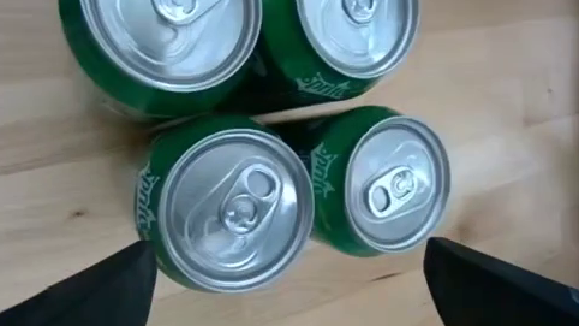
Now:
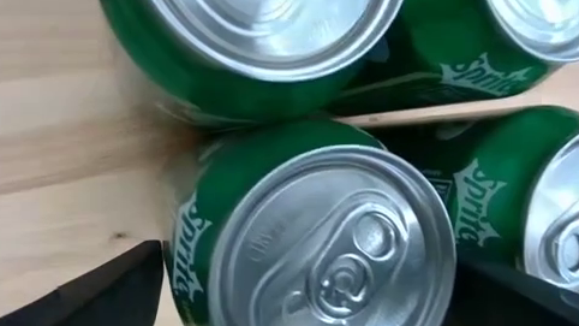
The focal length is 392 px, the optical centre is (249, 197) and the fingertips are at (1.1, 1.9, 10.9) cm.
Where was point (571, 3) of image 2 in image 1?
[370, 40]
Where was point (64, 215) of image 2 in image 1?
[30, 197]
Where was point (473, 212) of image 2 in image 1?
[320, 175]
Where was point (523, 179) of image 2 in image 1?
[346, 153]
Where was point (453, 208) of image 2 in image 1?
[310, 174]
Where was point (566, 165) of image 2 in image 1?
[374, 143]
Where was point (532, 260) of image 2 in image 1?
[355, 205]
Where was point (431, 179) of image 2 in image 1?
[300, 156]
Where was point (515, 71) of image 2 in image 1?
[341, 83]
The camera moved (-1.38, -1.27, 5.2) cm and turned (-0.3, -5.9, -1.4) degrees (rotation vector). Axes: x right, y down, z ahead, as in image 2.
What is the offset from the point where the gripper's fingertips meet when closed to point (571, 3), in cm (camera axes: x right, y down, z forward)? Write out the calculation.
Same point in image 1: (370, 40)
Lens distortion: small
Without the rotation = (370, 40) rotated by (0.3, 5.9, 1.4) degrees = (420, 35)
Disparity in x = 420 - 571 = -151 px
Pixels from centre = 420 - 249 = 171 px
Depth = (focal length · move right - pixels from centre · move ahead) / disparity = (392 · (-1.38) - 171 · 5.2) / (-151) = (-540.96 - 889.2) / (-151) = -1430.16 / (-151) = 9.5 cm
Right of the camera ≈ 7.9 cm
Down from the camera ≈ -4.8 cm
From the fingertips = (right, down, depth) - fingertips = (7.9, -4.8, 9.5) - (1.1, 1.9, 10.9) = (6.8, -6.7, -1.4) cm
Between the fingers? no
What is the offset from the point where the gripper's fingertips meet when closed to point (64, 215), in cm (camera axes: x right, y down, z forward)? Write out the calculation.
Same point in image 1: (30, 197)
Lens distortion: small
Without the rotation = (30, 197) rotated by (0.3, 5.9, 1.4) degrees = (80, 190)
Disparity in y = 190 - 215 = -25 px
Pixels from centre = 190 - 197 = -7 px
Depth = (focal length · move down - pixels from centre · move ahead) / disparity = (392 · (-1.27) - (-7) · 5.2) / (-25) = (-497.84 - (-36.4)) / (-25) = -461.44 / (-25) = 18.5 cm
Right of the camera = (x - centre x) · depth / focal length = (64 - 249) · 18.5 / 392 = -8.7 cm
Down from the camera = (y - centre y) · depth / focal length = (215 - 197) · 18.5 / 392 = 0.8 cm
From the fingertips = (right, down, depth) - fingertips = (-8.7, 0.8, 18.5) - (1.1, 1.9, 10.9) = (-9.8, -1.1, 7.6) cm
Between the fingers? no
